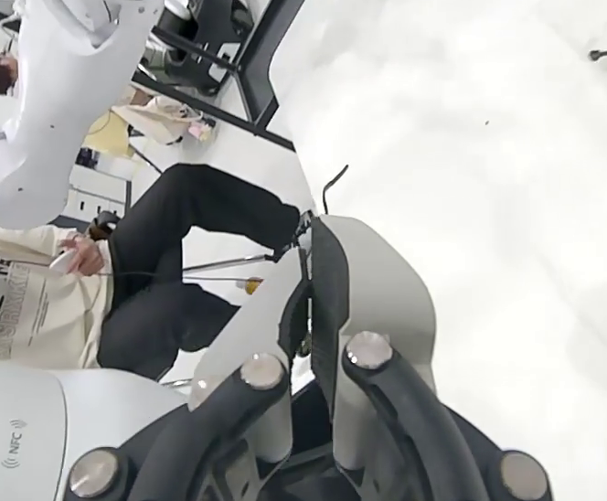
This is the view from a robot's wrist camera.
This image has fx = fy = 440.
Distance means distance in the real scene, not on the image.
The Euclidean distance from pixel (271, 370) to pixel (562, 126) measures 22.2 centimetres.
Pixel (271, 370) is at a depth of 8.3 centimetres.
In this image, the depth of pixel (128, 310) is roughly 106.1 centimetres.
